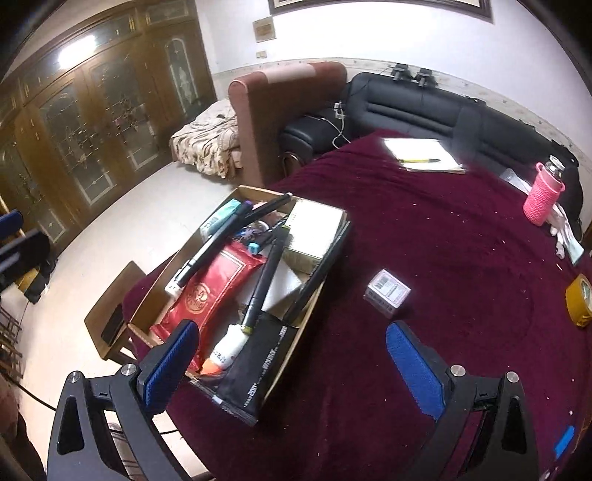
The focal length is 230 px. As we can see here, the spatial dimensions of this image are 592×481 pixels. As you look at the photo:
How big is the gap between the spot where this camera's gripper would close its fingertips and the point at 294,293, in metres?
0.15

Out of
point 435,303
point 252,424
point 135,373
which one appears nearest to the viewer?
point 135,373

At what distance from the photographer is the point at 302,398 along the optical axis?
0.21m

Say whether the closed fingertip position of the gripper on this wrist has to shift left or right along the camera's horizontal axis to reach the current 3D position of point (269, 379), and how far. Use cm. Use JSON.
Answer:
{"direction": "left", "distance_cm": 2.3}

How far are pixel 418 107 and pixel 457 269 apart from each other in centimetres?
131.8

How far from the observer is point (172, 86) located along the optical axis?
2013 mm

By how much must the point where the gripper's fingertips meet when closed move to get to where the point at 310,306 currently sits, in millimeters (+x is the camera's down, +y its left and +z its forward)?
(24, -19, 128)

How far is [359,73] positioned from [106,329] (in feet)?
7.25

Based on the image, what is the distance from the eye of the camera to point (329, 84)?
1339 mm

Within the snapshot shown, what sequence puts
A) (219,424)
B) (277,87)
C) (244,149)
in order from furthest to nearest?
1. (244,149)
2. (277,87)
3. (219,424)

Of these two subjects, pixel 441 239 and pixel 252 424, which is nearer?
pixel 252 424

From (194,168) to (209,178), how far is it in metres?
0.43

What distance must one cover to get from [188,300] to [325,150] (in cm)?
128.2

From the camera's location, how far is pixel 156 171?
2489 mm

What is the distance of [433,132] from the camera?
3.500ft

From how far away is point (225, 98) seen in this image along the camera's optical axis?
228.5cm

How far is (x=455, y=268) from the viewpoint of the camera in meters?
0.29

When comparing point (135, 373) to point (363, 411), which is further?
point (363, 411)

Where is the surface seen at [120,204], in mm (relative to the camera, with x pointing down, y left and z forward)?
(-607, 2055, 2101)

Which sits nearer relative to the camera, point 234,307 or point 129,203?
point 234,307

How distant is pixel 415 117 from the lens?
3.579ft

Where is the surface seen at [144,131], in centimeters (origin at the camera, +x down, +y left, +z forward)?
(-155.5, 187.1, 211.6)

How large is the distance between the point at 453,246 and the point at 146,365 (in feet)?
1.38

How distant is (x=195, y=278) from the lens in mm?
262

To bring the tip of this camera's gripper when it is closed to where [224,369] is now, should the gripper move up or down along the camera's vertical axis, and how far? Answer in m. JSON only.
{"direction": "down", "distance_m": 0.080}

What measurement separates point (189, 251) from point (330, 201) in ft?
0.87

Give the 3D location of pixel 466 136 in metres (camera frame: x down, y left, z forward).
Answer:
(-0.705, -1.037, 0.921)
